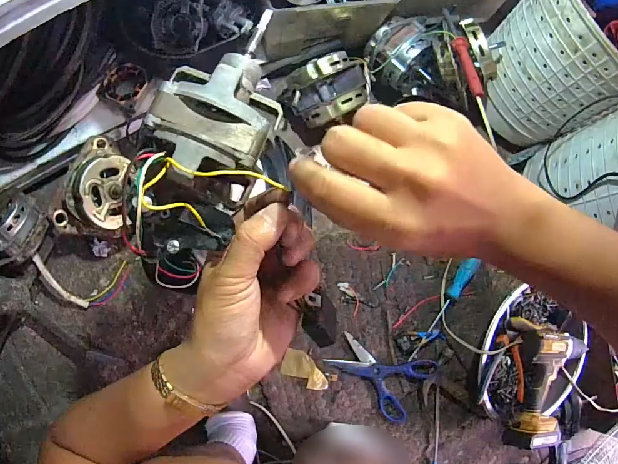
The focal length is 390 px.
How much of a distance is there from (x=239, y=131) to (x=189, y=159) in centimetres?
3.4

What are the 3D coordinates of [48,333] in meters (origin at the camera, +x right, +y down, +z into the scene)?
(-0.453, 0.194, 0.557)

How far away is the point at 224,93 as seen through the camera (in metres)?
0.211

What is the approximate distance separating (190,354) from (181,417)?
66mm

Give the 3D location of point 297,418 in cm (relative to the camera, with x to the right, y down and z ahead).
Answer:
(-1.3, 32.2, 61.2)

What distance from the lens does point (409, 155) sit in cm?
17.0

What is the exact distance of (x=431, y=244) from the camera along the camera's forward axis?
0.181 m

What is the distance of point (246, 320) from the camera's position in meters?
0.220

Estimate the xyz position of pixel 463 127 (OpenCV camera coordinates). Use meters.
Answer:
(0.079, -0.051, 0.179)

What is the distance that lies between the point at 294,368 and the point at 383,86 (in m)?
0.514

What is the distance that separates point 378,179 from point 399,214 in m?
0.019

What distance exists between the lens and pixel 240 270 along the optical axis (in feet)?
0.702

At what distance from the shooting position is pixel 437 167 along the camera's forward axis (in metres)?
0.166

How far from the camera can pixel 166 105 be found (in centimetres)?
21.1

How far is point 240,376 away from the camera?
229mm

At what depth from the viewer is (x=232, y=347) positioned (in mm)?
218
